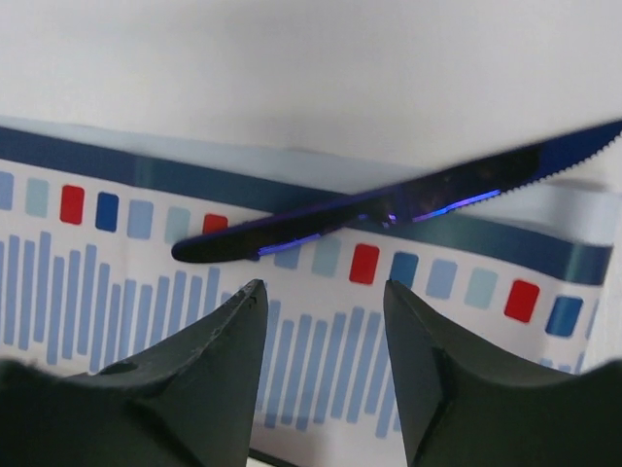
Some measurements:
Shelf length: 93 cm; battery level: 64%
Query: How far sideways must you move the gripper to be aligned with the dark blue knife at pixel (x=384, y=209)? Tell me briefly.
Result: From here, 27 mm right.
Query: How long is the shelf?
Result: 93 cm
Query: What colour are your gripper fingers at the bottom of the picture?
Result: Black
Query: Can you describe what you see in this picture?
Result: A dark blue plastic knife lies across a white cloth or paper patterned with blue stripes and rows of small red and blue blocks, with your gripper fingers in front of it.
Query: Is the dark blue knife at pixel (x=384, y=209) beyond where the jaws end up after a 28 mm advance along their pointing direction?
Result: yes
